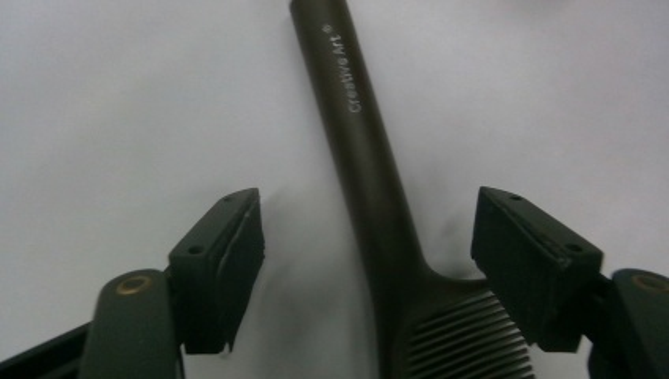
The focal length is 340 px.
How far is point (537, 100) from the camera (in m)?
0.129
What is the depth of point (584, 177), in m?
0.126
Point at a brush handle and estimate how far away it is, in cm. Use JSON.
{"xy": [393, 261], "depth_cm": 10.1}
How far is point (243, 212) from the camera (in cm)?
8.1
